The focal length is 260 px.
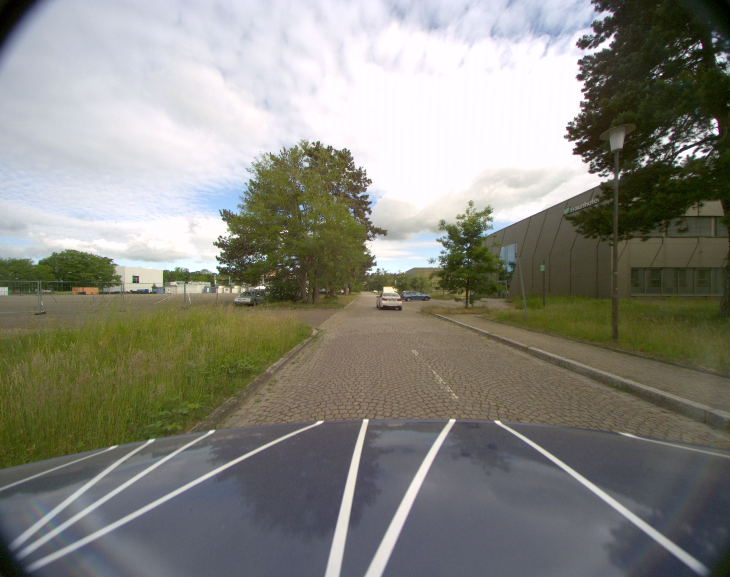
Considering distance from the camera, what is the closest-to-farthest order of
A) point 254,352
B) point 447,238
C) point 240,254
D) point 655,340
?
point 254,352
point 655,340
point 447,238
point 240,254

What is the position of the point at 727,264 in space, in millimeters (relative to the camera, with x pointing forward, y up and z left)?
(9980, 1063, -14044)

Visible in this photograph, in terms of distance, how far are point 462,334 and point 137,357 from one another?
9.53 m

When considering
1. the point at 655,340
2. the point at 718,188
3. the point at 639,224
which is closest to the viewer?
the point at 655,340

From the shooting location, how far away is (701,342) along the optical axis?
22.2 feet

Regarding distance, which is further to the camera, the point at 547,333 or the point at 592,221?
the point at 592,221

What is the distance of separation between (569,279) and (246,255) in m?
31.9

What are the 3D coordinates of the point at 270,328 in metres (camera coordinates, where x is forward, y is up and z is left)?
(6.75, -0.98, 2.54)

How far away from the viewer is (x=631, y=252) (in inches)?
788

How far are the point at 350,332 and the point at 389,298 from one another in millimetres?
8950

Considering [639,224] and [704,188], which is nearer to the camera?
[704,188]

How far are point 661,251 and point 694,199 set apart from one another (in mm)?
19186

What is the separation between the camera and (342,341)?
8696 mm

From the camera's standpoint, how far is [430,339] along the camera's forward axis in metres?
8.80

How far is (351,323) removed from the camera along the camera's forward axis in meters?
12.7

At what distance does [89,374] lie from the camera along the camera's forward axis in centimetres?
339

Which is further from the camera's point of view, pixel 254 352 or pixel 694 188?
pixel 694 188

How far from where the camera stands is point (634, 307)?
16.4 metres

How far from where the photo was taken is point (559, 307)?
1624cm

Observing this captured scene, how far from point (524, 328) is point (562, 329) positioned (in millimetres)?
1336

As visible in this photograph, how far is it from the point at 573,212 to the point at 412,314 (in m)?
19.1

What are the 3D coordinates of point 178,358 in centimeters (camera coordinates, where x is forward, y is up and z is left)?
(377, -99, 276)

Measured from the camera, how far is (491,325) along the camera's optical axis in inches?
447
